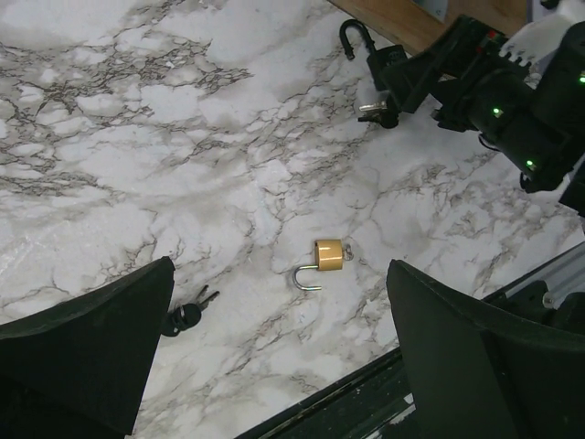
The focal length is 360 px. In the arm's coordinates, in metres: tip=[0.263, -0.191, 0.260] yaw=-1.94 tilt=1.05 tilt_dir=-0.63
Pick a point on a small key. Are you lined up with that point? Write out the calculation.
Small key: at (181, 319)
Going straight down, the gripper lands at: (192, 269)
Error right in the picture: about -0.012 m
Error up in the picture: about -0.047 m
Picture right, in the arm's axes = (cos(yaw), sin(yaw)) = (cos(-1.94), sin(-1.94)) = (-0.361, -0.933)
Picture up, in the arm's axes = (-sin(yaw), cos(yaw)) = (0.933, -0.361)
Move = error right * picture right + error up * picture up = -0.012 * (-0.361, -0.933) + (-0.047) * (0.933, -0.361) = (-0.040, 0.028) m
Goal = tip + move = (0.263, -0.191) + (-0.040, 0.028) = (0.223, -0.163) m
Length of the move = sqrt((-0.040)^2 + 0.028^2) = 0.049 m
Lined up (within 0.02 m)? 0.049 >= 0.02, so no
